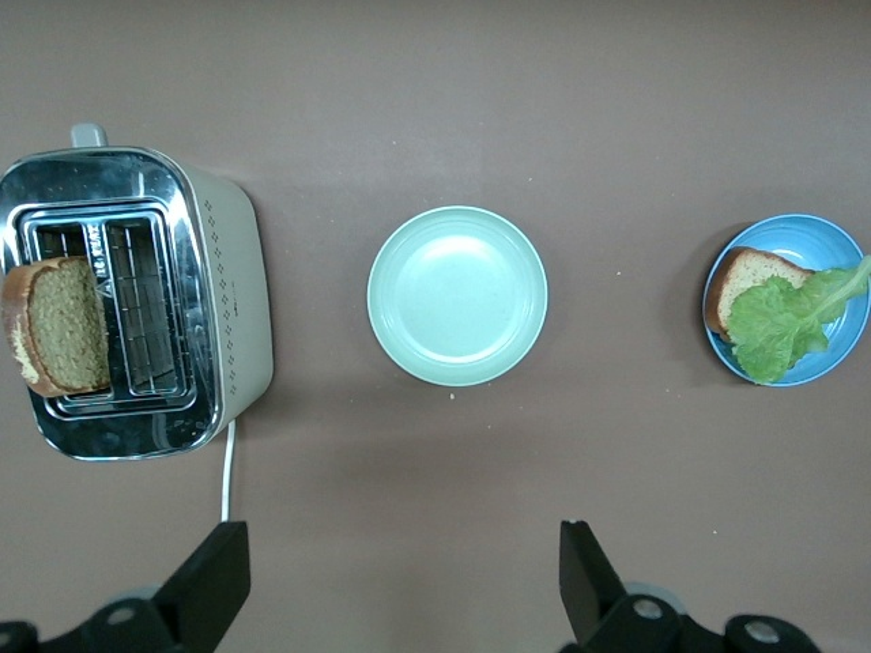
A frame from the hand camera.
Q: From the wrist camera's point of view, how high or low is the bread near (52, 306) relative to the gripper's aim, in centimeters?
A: up by 6.1 centimeters
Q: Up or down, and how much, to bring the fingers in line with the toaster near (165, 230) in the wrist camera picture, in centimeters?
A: up by 11.9 centimeters
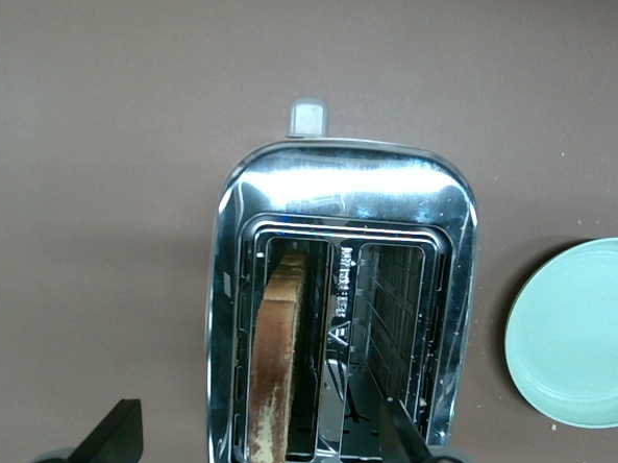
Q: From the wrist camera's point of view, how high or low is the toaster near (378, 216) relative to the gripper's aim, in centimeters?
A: up by 7.8 centimeters
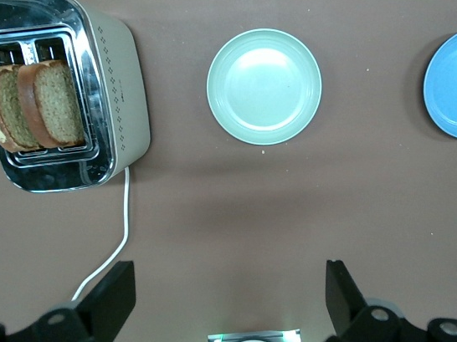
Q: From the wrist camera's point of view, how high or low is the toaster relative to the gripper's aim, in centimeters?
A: up by 18.4 centimeters
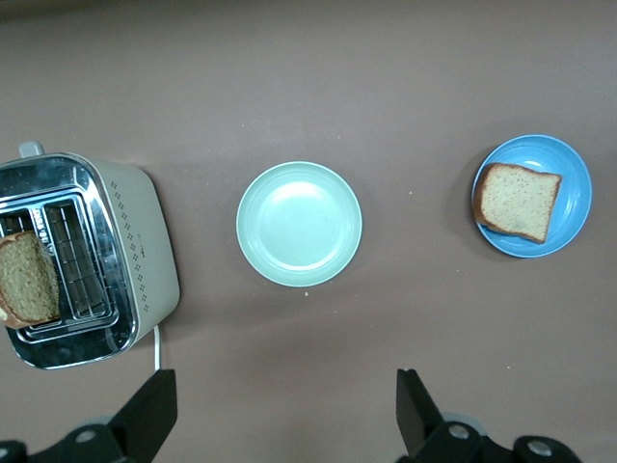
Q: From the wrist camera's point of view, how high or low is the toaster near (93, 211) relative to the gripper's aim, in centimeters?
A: up by 6.6 centimeters
